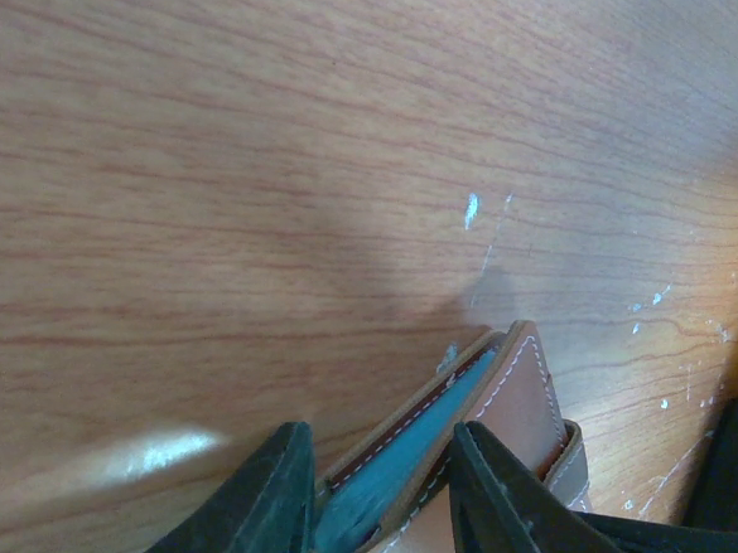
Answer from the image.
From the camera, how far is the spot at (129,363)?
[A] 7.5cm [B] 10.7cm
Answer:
[A]
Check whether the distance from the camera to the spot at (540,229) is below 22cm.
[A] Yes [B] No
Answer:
[A]
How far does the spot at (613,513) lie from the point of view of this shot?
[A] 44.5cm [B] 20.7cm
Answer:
[B]
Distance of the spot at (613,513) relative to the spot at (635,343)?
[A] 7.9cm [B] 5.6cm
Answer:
[A]
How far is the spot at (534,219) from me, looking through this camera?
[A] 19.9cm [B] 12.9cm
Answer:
[B]
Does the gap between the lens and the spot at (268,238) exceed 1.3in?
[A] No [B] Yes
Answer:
[B]
